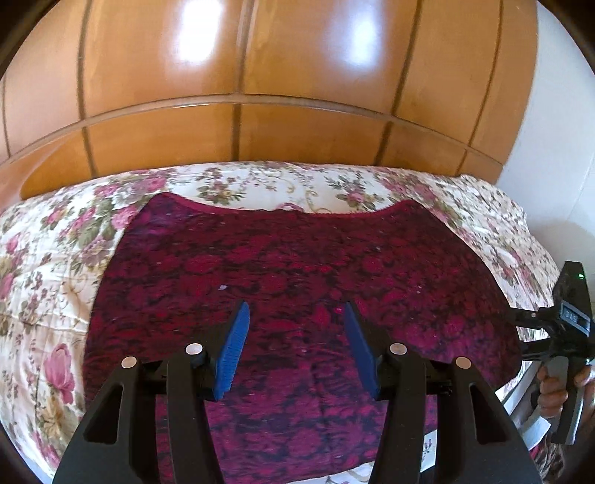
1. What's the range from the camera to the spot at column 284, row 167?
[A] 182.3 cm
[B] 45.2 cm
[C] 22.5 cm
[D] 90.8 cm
[B] 45.2 cm
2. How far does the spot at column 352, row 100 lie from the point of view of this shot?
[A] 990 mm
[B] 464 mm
[B] 464 mm
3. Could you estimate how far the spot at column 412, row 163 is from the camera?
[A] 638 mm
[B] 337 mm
[A] 638 mm
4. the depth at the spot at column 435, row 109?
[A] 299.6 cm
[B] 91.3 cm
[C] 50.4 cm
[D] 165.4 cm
[C] 50.4 cm
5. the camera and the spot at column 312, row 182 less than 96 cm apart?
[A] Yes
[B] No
[A] Yes
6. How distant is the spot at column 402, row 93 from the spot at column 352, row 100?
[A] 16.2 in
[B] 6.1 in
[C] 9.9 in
[B] 6.1 in
